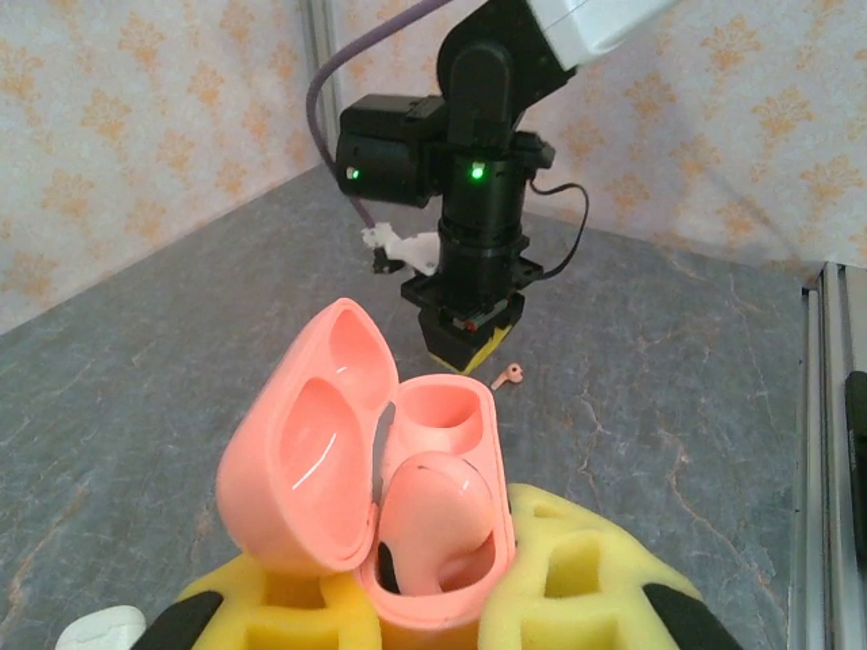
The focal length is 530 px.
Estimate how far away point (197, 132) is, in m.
0.682
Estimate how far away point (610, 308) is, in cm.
56.4
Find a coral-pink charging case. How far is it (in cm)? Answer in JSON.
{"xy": [295, 507], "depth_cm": 5.7}
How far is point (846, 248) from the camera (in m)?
0.617
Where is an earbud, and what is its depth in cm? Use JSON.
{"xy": [438, 504], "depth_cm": 6.6}
